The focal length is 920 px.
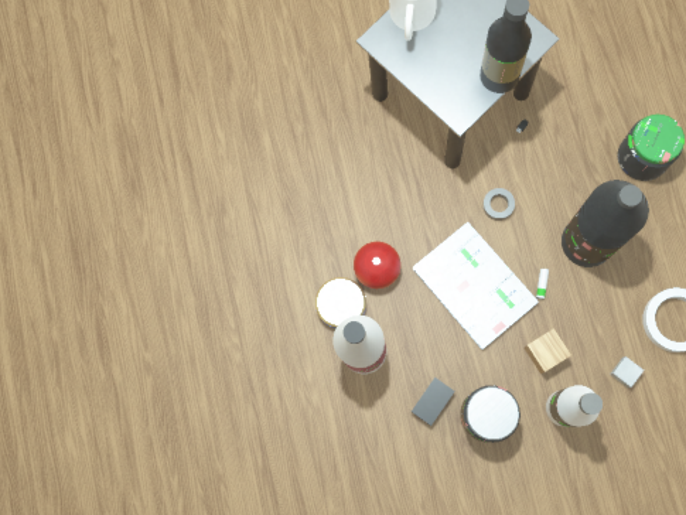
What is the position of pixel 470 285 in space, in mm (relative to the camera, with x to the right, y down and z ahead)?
(214, 46, 1539)

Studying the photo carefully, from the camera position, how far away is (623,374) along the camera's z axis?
1.484 meters

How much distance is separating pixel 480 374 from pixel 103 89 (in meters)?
0.846

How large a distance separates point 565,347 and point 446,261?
0.241 meters

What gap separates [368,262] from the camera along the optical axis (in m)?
1.502

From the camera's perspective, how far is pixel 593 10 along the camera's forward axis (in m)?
1.634

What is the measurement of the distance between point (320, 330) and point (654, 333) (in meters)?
0.550

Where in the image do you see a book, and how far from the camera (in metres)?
(474, 285), 1.538 metres

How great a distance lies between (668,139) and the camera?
57.88 inches

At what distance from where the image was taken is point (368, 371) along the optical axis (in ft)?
4.880

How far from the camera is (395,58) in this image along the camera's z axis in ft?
4.593

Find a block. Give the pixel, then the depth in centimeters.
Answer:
(433,401), 149.8 centimeters

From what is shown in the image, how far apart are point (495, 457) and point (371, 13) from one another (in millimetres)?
813

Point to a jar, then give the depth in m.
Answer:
(651, 147), 1.470 m

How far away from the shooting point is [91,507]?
60.25 inches

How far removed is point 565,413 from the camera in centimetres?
136.2

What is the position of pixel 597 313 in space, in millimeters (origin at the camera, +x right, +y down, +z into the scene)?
(426, 93, 1533)
